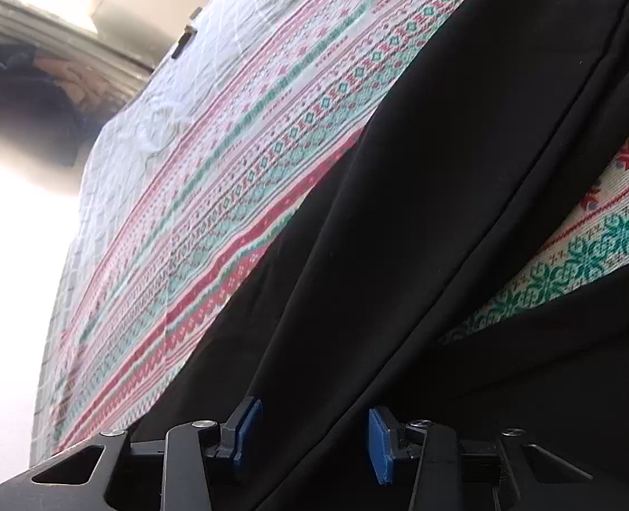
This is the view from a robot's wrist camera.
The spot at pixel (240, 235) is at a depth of 30.8 cm.
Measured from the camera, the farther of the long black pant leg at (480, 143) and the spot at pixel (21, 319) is the spot at pixel (21, 319).
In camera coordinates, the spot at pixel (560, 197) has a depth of 12.6 cm.
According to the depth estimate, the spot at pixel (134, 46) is 206.5 cm from the camera.
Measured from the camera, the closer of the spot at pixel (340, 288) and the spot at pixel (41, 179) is the spot at pixel (340, 288).
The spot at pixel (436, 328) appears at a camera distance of 13.7 cm.
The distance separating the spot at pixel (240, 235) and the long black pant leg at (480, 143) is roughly 20.8 cm.
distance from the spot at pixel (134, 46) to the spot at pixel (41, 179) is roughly 92.4 cm
